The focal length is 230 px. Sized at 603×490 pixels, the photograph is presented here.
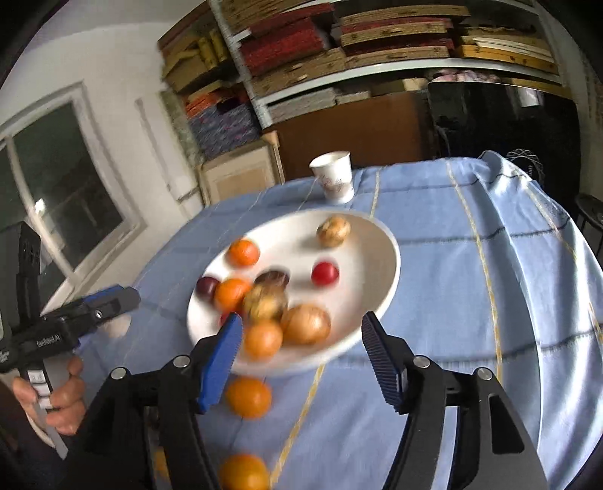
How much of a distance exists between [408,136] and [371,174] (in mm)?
749

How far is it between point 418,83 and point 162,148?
5.239 ft

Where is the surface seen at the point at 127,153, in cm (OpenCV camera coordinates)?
(-108.3, -64.2, 102.0)

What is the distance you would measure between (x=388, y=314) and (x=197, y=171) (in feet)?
5.474

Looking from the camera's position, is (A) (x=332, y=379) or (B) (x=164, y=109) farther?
(B) (x=164, y=109)

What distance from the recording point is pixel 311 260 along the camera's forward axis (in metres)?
0.308

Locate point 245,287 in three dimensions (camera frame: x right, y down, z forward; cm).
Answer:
(-6.5, 3.4, 25.4)

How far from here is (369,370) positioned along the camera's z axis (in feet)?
0.566

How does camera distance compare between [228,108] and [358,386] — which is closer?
[358,386]

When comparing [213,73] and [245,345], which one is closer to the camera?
[245,345]

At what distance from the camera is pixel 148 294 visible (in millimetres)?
399

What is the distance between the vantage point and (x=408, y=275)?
23.8 centimetres

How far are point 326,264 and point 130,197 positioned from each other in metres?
1.413

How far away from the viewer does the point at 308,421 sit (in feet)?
0.499

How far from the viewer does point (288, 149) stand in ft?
4.021

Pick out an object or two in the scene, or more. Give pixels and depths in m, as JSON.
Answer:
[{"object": "orange", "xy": [231, 292], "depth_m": 0.247}]

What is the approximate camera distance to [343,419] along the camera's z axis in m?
0.145

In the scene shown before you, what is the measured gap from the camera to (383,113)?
36.88 inches
